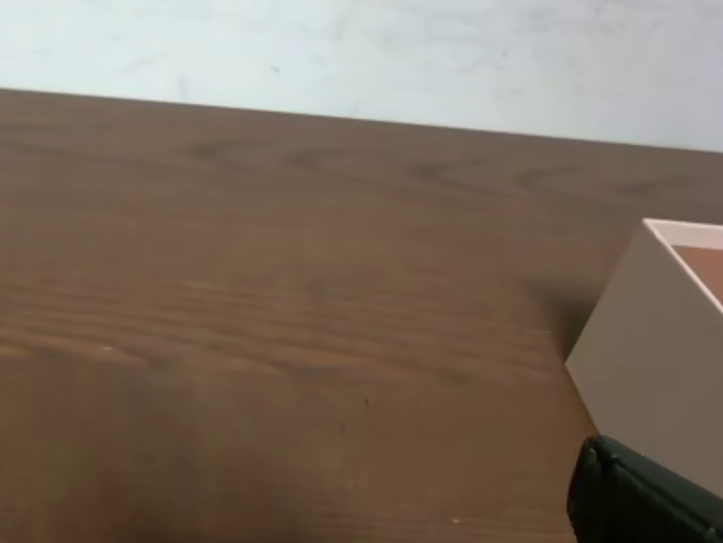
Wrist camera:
From this vantage point, how far off is the spot at (x=331, y=75)?
approximately 575 mm

Tell me the distance from the viewpoint to the spot at (x=549, y=116).
approximately 638 mm

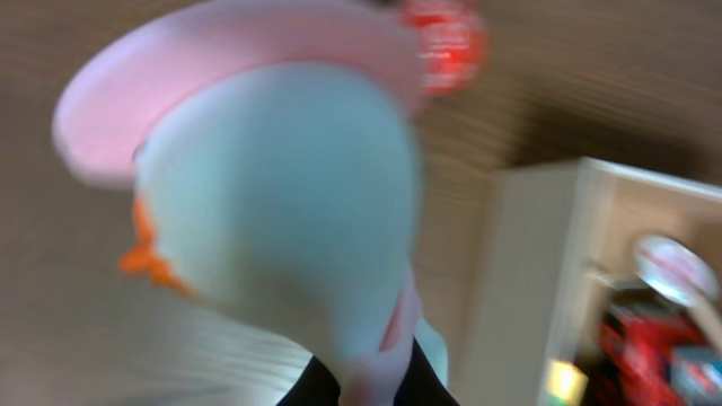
From this vantage point, how far off is the spot at (x=172, y=294)?
approximately 261 mm

Tell me the distance from the viewpoint to the spot at (x=570, y=253).
approximately 196 mm

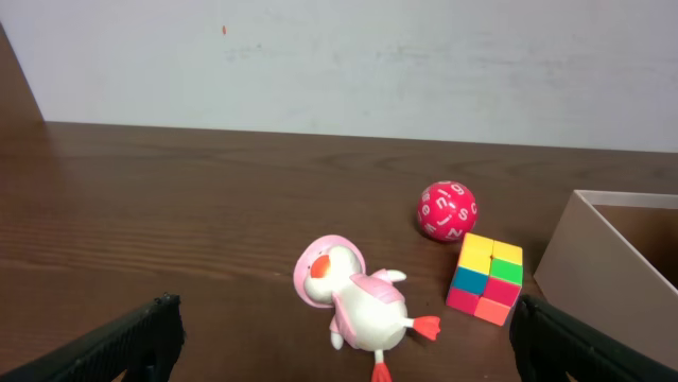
From this vantage point, how far off is the spot at (x=581, y=66)?
approximately 531 mm

Tell me the distance from the viewpoint to the spot at (x=641, y=167).
approximately 556 mm

